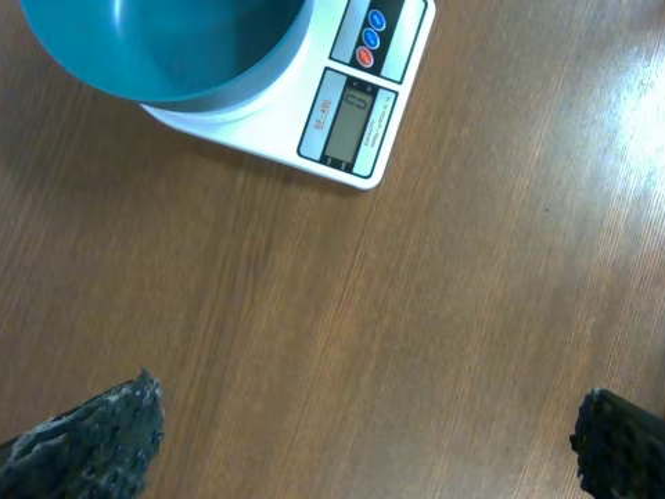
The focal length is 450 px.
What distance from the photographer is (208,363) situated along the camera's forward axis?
339 mm

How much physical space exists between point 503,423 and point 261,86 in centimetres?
28.2

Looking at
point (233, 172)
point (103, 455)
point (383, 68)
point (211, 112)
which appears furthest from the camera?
point (233, 172)

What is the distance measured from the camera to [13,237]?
1.198ft

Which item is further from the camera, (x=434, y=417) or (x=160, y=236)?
(x=160, y=236)

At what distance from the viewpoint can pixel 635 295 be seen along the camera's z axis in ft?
1.007

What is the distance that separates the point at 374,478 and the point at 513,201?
225mm

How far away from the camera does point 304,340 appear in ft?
1.090

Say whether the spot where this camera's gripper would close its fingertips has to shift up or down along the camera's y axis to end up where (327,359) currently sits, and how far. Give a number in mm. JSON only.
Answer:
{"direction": "down", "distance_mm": 46}

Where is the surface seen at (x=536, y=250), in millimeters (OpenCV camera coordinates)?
(150, 0, 318)

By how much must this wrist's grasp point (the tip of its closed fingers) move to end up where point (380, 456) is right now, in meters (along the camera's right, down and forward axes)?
(0.026, 0.115, 0.225)

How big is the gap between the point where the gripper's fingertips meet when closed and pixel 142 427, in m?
0.046

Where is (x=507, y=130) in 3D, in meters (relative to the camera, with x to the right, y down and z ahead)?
(0.132, -0.089, 0.327)

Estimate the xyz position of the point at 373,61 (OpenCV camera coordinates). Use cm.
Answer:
(3.0, -13.6, 32.4)

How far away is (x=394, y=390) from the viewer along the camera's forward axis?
322mm

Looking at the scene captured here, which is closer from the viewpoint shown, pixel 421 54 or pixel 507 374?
pixel 507 374

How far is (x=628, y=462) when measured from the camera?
76mm

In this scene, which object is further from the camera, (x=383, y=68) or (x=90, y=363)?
(x=90, y=363)

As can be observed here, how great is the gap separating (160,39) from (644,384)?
41.9cm

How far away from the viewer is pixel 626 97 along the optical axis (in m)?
0.318

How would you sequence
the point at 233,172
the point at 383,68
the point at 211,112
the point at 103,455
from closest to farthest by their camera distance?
1. the point at 103,455
2. the point at 211,112
3. the point at 383,68
4. the point at 233,172

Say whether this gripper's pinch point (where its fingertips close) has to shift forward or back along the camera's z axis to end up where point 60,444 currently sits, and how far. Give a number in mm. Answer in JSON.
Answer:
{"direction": "back", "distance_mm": 24}

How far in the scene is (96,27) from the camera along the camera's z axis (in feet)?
0.980

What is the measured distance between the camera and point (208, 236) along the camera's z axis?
1.137 ft

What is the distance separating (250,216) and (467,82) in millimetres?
193

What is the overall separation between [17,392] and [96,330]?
74 millimetres

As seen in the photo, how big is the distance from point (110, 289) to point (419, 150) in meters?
0.253
